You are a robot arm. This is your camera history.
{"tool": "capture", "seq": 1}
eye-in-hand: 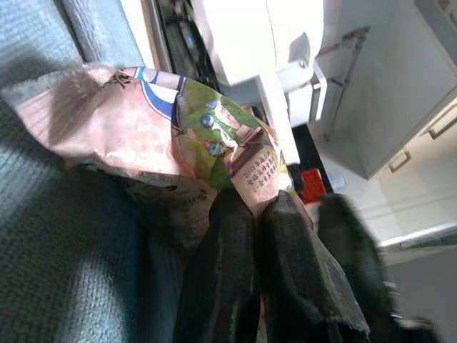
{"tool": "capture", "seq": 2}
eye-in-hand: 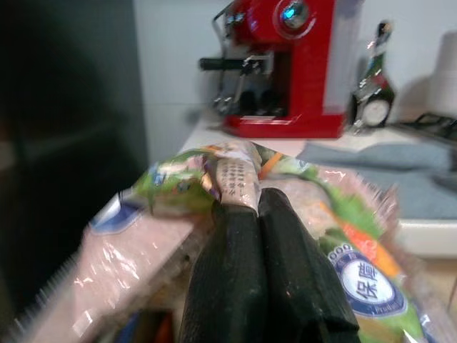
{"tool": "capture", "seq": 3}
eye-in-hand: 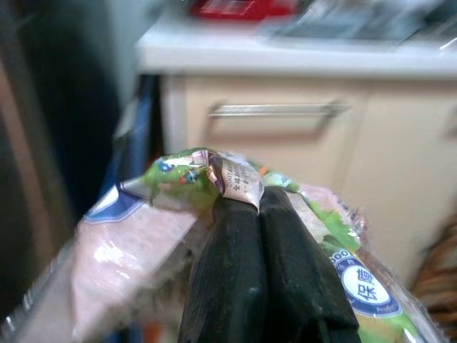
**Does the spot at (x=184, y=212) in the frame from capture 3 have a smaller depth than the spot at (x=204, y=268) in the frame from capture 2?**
No

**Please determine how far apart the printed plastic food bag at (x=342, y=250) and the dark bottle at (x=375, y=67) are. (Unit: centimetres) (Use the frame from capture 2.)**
Approx. 66.8 centimetres

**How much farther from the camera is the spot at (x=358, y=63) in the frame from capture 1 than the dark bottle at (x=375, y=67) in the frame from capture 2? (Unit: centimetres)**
26.4 centimetres

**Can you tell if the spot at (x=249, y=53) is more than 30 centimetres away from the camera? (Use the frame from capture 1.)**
Yes

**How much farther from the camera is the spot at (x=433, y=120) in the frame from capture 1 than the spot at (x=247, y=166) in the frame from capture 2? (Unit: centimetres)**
78.4 centimetres

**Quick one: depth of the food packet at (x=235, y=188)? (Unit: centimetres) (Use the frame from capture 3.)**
Approx. 8.6 centimetres

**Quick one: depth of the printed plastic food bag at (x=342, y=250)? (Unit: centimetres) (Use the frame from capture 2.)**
Approx. 9.6 centimetres

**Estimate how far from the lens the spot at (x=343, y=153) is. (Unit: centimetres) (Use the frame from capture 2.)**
Approx. 43.5 centimetres

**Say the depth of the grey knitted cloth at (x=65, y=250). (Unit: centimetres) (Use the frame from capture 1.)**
Approx. 6.8 centimetres

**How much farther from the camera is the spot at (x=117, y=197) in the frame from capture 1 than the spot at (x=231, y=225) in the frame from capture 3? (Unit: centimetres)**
2.0 centimetres

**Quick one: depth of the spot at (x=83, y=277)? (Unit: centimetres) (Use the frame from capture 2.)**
Approx. 9.3 centimetres

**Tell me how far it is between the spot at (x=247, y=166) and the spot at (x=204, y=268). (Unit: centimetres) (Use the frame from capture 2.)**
Approx. 4.4 centimetres

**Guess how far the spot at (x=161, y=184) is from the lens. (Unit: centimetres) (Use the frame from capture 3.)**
Approx. 10.3 centimetres

